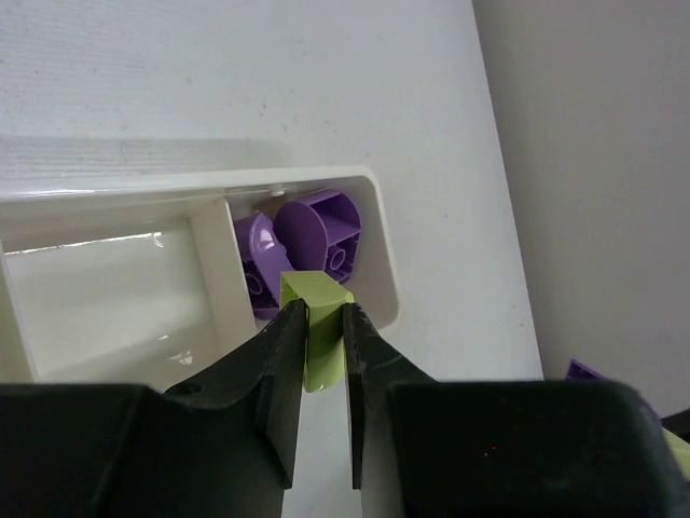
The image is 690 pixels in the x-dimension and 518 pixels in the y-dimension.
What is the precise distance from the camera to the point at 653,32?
0.462 meters

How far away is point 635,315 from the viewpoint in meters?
0.533

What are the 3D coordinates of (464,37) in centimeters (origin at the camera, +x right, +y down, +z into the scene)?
(14.1, -27.4, 50.4)

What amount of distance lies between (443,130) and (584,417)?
0.442 meters

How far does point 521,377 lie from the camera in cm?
53.0

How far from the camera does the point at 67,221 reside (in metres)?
0.158

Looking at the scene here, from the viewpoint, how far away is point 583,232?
55.2 cm

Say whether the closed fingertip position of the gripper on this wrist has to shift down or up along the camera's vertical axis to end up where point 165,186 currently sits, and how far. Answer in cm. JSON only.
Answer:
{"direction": "up", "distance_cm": 4.5}

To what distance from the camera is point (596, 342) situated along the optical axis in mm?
571

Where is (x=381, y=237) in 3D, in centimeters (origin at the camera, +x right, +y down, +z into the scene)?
(2.0, -1.6, 24.6)

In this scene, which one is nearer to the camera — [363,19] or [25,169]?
[25,169]

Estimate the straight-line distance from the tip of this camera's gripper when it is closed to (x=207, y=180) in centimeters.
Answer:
7.1

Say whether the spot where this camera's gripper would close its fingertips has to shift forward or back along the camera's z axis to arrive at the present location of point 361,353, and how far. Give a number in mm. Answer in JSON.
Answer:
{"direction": "back", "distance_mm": 54}

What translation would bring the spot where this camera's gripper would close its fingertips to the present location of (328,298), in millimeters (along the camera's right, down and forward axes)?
(-1, -4, 2)

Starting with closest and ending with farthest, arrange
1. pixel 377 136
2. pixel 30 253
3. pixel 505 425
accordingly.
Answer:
pixel 505 425 < pixel 30 253 < pixel 377 136

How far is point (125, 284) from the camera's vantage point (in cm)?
19.3

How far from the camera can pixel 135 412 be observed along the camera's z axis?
3.4cm

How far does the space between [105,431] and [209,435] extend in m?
0.018

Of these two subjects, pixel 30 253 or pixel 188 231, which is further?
pixel 188 231

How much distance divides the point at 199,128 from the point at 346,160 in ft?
0.392

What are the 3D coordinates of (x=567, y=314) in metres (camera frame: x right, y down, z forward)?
(0.309, 0.070, 0.588)

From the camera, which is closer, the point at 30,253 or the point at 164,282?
the point at 30,253

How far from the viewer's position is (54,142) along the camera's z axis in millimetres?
181

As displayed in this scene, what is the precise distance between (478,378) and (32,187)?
417 mm

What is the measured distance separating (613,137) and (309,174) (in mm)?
468

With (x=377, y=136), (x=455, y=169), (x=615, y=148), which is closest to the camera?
(x=377, y=136)
